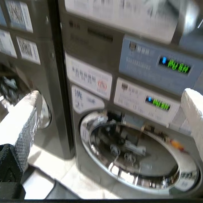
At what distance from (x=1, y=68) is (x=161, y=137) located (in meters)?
0.813

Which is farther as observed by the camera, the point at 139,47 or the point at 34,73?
the point at 34,73

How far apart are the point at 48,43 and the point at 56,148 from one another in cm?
82.5

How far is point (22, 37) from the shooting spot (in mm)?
657

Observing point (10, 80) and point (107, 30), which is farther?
point (10, 80)

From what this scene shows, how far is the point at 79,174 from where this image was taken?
1.288 meters

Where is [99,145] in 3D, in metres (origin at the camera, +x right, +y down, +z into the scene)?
(-0.013, 0.218, 0.902)

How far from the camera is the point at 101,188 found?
1239 mm

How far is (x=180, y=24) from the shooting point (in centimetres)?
35.8

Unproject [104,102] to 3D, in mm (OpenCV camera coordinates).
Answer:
(11, 2, 643)

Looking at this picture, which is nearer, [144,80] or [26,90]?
[144,80]

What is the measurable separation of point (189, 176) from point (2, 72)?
0.992 metres

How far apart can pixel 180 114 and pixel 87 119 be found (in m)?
0.401

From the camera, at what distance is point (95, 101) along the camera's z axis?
66.5 cm

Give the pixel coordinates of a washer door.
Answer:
[138, 152]

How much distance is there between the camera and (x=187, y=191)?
77.7cm

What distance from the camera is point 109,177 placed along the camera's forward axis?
3.513 ft

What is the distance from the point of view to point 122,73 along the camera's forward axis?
1.679ft
